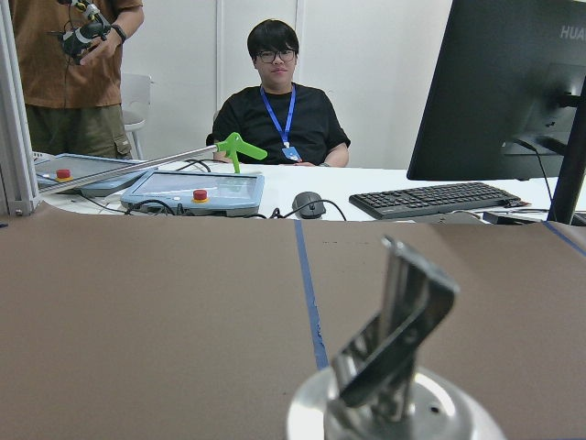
point (430, 341) further from lens than point (232, 70)
[A] Yes
[B] No
[B] No
Who's closer to the camera, point (206, 368) or point (103, 48)?
[A] point (206, 368)
[B] point (103, 48)
[A] point (206, 368)
how far is it point (232, 70) to point (103, 48)
[A] 4.31 metres
[B] 0.51 metres
[C] 2.11 metres
[D] 1.04 metres
[D] 1.04 metres
